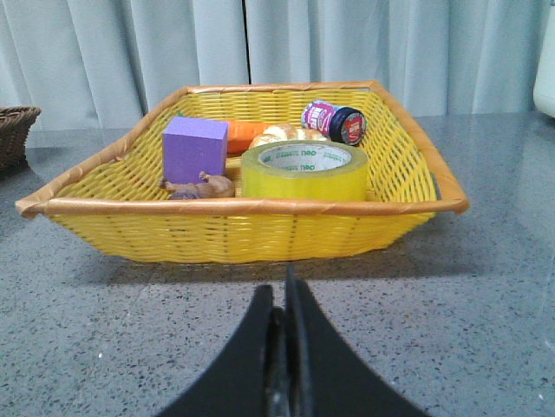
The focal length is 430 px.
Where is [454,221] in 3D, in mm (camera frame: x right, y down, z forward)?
(154, 20, 367)

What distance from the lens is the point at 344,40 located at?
27.40 inches

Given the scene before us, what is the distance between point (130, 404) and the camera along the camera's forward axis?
0.210 metres

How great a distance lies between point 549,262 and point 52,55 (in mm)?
781

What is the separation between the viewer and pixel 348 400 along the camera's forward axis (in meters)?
0.064

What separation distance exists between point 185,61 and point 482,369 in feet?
2.206

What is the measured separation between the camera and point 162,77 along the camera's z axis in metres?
0.751

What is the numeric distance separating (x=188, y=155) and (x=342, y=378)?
0.380m

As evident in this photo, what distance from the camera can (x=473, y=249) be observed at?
0.323 metres

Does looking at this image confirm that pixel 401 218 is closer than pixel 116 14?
Yes

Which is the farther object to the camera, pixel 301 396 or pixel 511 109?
pixel 511 109

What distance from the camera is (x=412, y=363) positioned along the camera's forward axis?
223 millimetres

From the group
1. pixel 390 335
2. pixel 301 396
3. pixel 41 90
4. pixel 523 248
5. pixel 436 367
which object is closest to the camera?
pixel 301 396

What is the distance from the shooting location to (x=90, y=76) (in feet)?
2.452

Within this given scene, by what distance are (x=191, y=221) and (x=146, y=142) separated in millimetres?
225

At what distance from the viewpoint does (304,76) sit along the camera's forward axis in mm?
728

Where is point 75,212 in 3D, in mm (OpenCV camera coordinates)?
(-132, 9, 285)

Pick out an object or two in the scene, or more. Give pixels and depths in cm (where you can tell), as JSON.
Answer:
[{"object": "purple block", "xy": [194, 148], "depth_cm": 42.8}, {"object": "small dark-capped jar", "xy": [334, 121], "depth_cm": 52.4}, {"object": "tape", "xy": [303, 170]}, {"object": "yellow wicker basket", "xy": [242, 228], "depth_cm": 28.9}]
